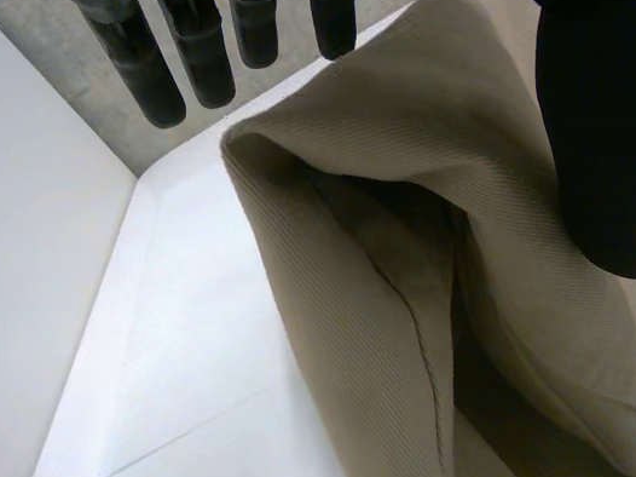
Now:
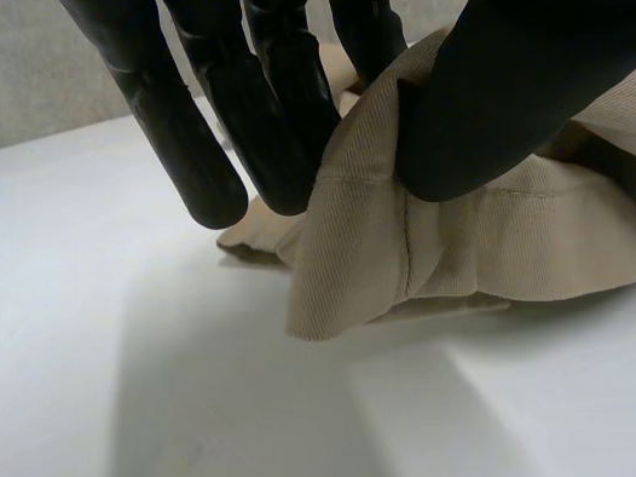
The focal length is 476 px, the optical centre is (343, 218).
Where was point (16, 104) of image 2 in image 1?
[195, 98]
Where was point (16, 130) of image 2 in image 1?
[200, 118]
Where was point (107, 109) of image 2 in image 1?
[260, 83]
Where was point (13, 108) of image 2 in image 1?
[194, 102]
